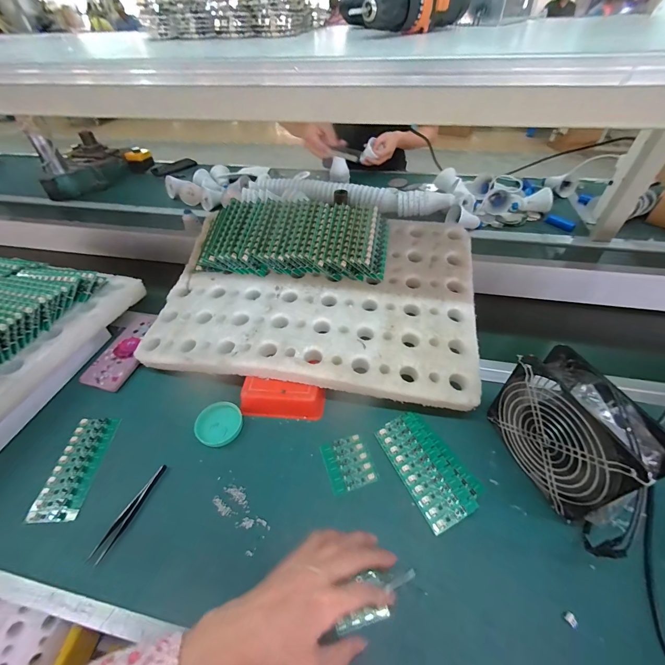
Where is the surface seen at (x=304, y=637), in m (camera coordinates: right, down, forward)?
(-0.023, 0.246, 0.251)

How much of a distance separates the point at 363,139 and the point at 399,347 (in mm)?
872

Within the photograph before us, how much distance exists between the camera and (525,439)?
15.26 inches

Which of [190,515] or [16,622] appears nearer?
[190,515]

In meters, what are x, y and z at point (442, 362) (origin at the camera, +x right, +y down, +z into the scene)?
(0.162, 0.044, 0.454)

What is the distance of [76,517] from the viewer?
15.12 inches

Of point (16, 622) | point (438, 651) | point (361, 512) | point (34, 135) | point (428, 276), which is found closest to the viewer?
point (438, 651)

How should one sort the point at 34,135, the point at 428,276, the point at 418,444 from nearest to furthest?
1. the point at 418,444
2. the point at 428,276
3. the point at 34,135

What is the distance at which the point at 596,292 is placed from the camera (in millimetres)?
561

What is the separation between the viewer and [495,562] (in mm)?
341

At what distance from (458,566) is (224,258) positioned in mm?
558

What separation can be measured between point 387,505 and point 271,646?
0.604ft

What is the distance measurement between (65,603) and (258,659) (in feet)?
0.790

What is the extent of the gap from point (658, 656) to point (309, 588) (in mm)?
334

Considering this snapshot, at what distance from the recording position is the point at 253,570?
1.128 ft

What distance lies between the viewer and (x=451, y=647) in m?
0.296

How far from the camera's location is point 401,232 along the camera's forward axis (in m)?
0.606

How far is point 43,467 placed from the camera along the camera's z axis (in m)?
0.422

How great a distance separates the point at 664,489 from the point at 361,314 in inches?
17.47

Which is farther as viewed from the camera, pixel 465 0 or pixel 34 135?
pixel 34 135

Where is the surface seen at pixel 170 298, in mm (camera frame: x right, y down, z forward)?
(-310, -64, 594)

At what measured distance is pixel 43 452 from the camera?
434 millimetres
